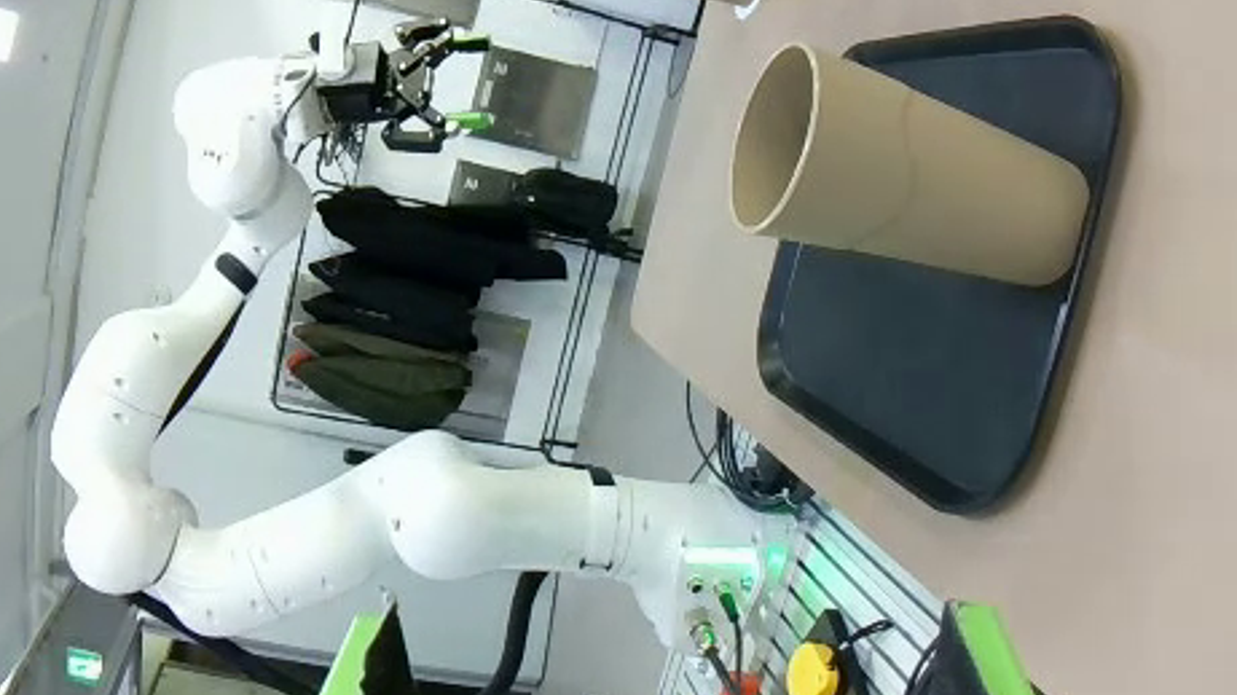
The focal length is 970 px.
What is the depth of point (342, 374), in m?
3.873
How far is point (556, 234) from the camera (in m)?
4.152
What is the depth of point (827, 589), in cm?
87.8
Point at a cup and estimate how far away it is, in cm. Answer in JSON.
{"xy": [849, 159], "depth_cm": 38.1}
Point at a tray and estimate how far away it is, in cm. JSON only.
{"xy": [921, 366], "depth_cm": 55.3}
